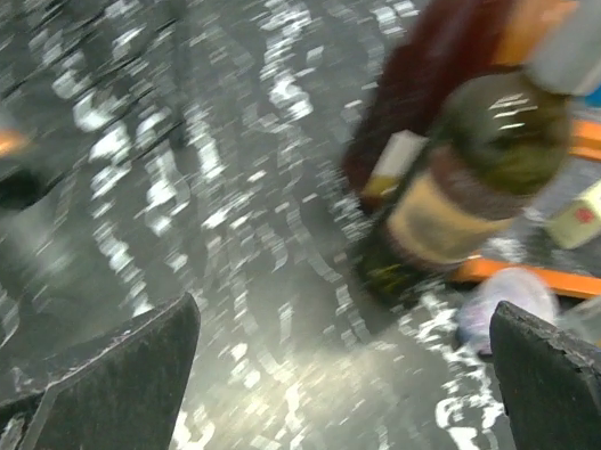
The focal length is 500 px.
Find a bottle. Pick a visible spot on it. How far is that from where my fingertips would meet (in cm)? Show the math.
Where the fingertips would meet: at (340, 306), depth ≈ 14.9 cm
Bottle: at (489, 160), depth ≈ 24.8 cm
Ahead = object depth − fingertip depth = 24.8 − 14.9 = 9.9 cm
Right of the fingertips ≈ 7.4 cm
Down from the fingertips ≈ -6.2 cm
Straight-line distance = √(ahead² + right² + down²) = √(9.9² + 7.4² + (-6.2)²) = 13.8 cm
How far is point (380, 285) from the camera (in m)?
0.395
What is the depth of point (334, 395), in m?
0.359
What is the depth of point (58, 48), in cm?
42.9
